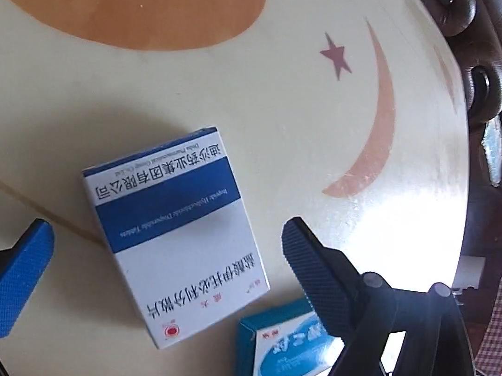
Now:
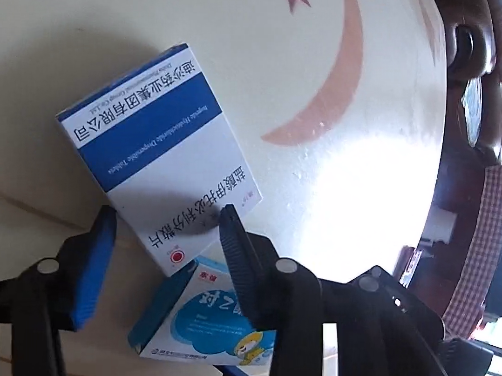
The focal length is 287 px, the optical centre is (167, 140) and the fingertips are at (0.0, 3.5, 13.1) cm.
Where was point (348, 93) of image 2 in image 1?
[385, 148]
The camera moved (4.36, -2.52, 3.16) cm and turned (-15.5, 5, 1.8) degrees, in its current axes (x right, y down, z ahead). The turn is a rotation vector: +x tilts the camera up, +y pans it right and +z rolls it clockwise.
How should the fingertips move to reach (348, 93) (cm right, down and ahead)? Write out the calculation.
Same point in image 1: (385, 148)
Lens distortion: too large to triangulate
Depth by eye ≈ 18.4 cm
Right of the camera ≈ 13.8 cm
Down from the camera ≈ -3.6 cm
Offset = (right, down, depth) − fingertips = (13.8, -3.6, 18.4) − (0.0, 3.5, 13.1) = (13.8, -7.1, 5.3) cm
Between the fingers? no
